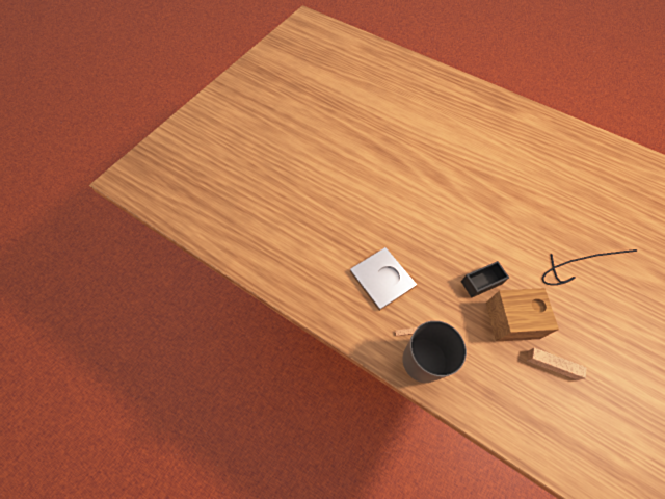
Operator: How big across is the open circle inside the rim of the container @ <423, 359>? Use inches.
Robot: 3
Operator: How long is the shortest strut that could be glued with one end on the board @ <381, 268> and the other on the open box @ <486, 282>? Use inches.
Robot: 4
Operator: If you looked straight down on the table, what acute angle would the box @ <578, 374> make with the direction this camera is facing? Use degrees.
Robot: 70
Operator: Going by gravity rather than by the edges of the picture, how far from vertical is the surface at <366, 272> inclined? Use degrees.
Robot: 90
